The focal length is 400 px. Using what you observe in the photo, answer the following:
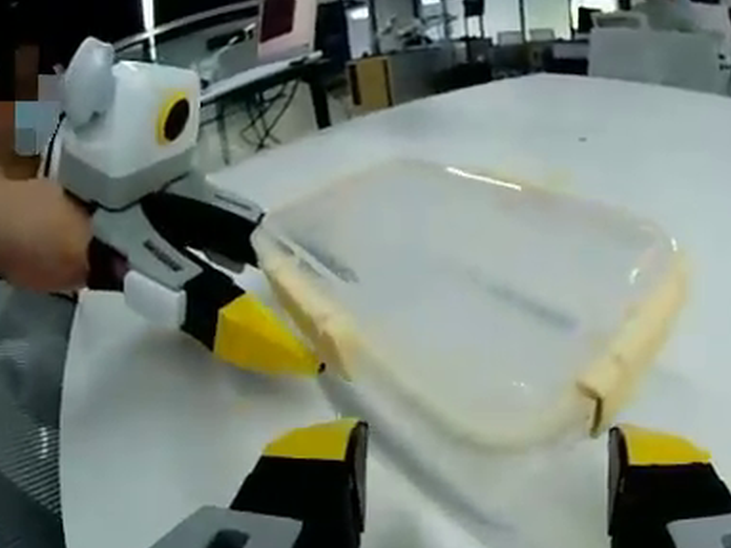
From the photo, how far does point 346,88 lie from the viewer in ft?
16.722

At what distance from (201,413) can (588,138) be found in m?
0.483

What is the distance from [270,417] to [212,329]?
55 millimetres

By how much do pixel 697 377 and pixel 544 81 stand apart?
96.1 cm

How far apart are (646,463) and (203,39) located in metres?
6.504

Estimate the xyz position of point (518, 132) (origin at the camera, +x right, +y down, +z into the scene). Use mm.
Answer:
(195, -187, 483)

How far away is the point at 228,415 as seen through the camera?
0.647ft

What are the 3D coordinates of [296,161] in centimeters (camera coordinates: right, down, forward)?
(-10.8, -16.4, 58.6)

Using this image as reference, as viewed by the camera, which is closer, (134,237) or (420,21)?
(134,237)

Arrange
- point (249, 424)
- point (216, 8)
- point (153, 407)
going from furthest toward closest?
point (216, 8) > point (153, 407) > point (249, 424)

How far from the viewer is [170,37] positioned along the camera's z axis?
482.7 centimetres

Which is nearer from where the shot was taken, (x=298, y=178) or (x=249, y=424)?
(x=249, y=424)

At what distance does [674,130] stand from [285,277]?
0.539 meters

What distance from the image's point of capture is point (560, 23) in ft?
13.452

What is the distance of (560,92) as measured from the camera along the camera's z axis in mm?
704

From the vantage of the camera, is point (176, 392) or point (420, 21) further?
point (420, 21)

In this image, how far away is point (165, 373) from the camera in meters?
0.239

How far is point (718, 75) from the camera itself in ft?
2.524

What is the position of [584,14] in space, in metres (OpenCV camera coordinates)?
(2.432, -3.162, 3.604)

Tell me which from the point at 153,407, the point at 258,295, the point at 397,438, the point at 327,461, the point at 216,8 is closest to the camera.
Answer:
the point at 327,461

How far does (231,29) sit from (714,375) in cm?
643.3

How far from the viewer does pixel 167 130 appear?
18.2cm

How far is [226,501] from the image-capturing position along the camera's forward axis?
0.504 ft
